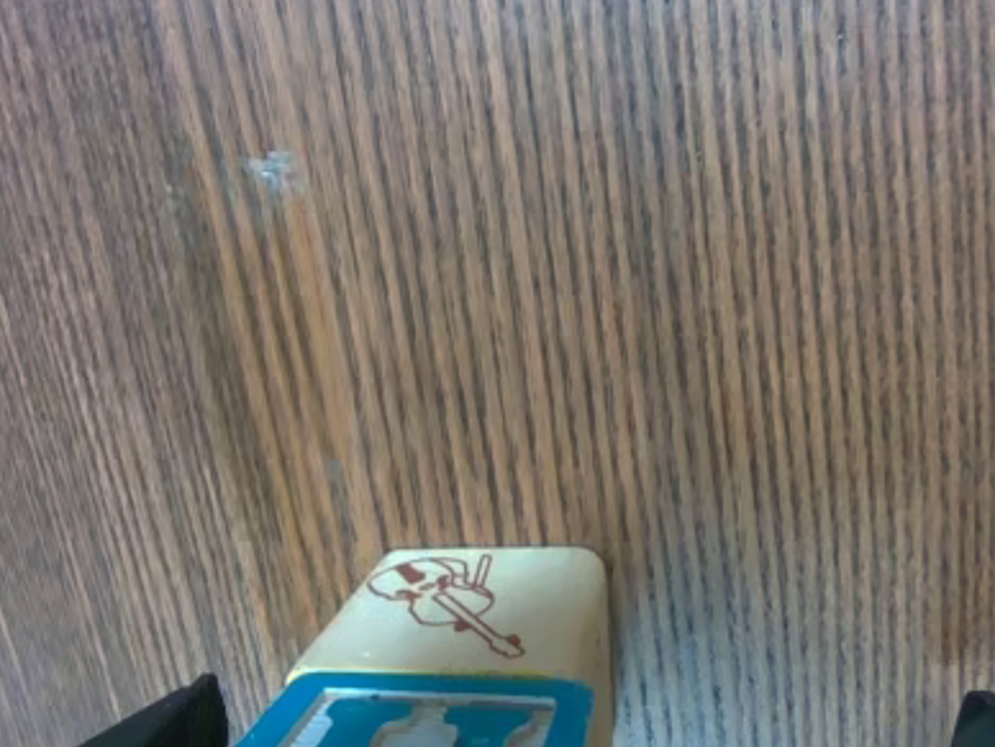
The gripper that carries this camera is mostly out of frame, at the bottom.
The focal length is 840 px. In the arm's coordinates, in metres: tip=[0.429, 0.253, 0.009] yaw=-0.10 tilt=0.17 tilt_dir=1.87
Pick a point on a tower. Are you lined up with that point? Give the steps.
Tower: at (426, 735)
Going straight down, the gripper lands at: (596, 642)
Gap right in the picture ≈ -0.013 m
Gap up in the picture ≈ 0.015 m (measured parallel to the ground, though from here the point appears below the landing spot)
Picture right, in the arm's axes = (cos(yaw), sin(yaw)) = (cos(-0.10), sin(-0.10)) = (0.995, -0.100)
Picture up, in the arm's axes = (-sin(yaw), cos(yaw)) = (0.100, 0.995)
Move = gap right · picture right + gap up · picture up = -0.013 · (0.995, -0.100) + 0.015 · (0.100, 0.995) = (-0.011, 0.016) m
Target = tip + move = (0.429, 0.253) + (-0.011, 0.016) = (0.418, 0.269) m
Length of the move = √((-0.011)² + 0.016²) = 0.019 m
Lined up (within 0.02 m)? 0.019 < 0.02, so yes
